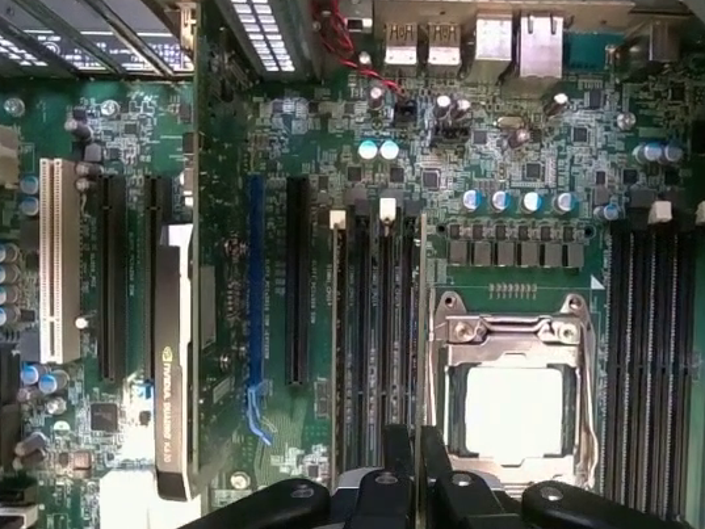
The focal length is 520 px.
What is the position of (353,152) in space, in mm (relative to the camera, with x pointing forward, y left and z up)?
(230, -1, 49)

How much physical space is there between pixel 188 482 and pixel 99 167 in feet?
0.47

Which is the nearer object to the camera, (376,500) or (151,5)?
(376,500)

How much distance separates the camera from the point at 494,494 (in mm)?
104

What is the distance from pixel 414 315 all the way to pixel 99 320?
0.14m

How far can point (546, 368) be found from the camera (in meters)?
0.22

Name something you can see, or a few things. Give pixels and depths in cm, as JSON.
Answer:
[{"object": "black graphics card", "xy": [170, 355], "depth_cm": 16.2}, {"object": "white slot latch", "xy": [387, 208], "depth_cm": 21.1}]

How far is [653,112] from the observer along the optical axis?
228 millimetres

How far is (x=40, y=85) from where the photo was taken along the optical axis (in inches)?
9.20

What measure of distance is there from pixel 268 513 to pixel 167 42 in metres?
0.18

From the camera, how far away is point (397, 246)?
8.83 inches

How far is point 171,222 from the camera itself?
0.752 feet

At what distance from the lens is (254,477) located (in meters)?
0.23

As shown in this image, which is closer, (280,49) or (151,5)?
(151,5)

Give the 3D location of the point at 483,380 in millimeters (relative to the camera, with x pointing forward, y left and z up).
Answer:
(222, -57, -51)

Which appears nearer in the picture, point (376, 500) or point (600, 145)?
point (376, 500)

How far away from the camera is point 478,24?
0.659 feet

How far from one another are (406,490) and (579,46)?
198 mm
